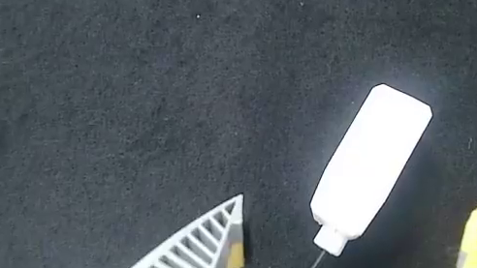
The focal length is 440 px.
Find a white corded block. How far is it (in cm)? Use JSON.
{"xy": [375, 148], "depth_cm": 13.5}
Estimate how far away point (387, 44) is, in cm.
17.5
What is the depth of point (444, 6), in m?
0.175
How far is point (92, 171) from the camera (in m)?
0.181
